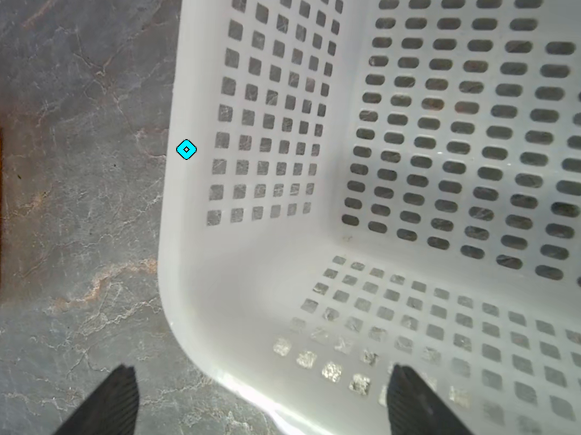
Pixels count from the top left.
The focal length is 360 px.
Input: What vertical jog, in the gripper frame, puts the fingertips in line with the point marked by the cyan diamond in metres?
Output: 0.033 meters up
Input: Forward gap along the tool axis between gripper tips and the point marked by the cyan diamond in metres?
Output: about 0.071 meters
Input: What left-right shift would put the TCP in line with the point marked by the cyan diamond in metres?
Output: 0.027 meters left
